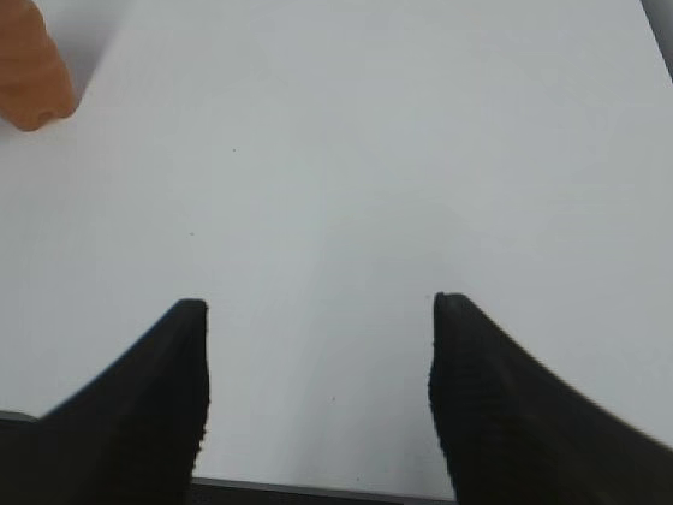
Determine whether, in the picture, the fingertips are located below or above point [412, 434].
above
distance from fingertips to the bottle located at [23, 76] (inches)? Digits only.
15.2
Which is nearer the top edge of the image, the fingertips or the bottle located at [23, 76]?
the bottle located at [23, 76]
